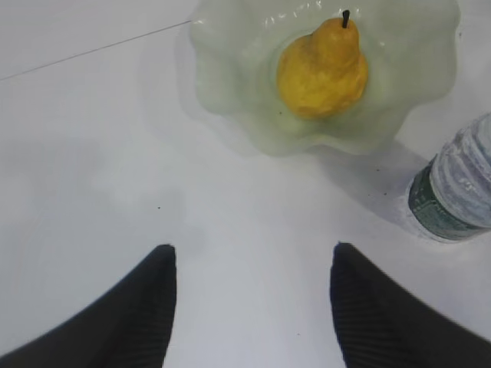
Let me know whether the pear at pixel (322, 69) exceeds 5 inches in width. no
What's the distance from my viewpoint to the plate at pixel (231, 77)? I need it in inches. A rough figure will do. 14 inches
